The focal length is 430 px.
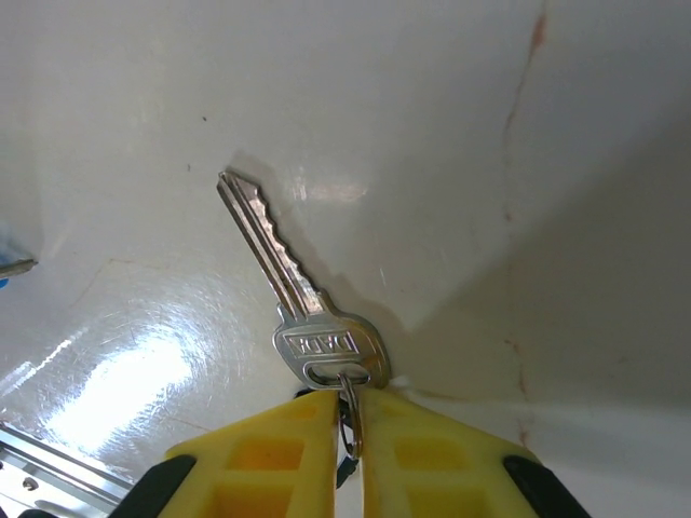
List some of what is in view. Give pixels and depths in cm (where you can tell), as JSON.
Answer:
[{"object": "small split ring", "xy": [349, 424]}, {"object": "metal key", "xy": [292, 291], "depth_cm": 8.4}]

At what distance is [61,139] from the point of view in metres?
0.088

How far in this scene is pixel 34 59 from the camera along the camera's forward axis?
79 millimetres

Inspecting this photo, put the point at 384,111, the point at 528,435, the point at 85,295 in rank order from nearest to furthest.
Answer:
the point at 384,111 < the point at 528,435 < the point at 85,295

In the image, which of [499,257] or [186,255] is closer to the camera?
[499,257]

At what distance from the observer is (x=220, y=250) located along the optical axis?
0.088 meters

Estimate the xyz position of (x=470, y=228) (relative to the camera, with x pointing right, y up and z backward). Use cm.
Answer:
(1.9, 0.5, -6.3)

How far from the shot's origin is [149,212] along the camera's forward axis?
0.090 meters

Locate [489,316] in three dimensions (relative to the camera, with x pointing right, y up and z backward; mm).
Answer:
(24, -10, -71)

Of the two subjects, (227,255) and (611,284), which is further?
(227,255)

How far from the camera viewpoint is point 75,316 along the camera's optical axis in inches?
5.17

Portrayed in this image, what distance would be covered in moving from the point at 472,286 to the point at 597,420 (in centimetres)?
3.4

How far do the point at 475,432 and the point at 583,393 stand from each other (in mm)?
20

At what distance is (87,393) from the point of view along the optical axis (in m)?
0.164

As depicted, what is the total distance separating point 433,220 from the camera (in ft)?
0.213

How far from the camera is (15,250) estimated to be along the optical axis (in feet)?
0.402

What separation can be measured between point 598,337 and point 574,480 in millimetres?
39

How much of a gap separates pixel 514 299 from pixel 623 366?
20 millimetres
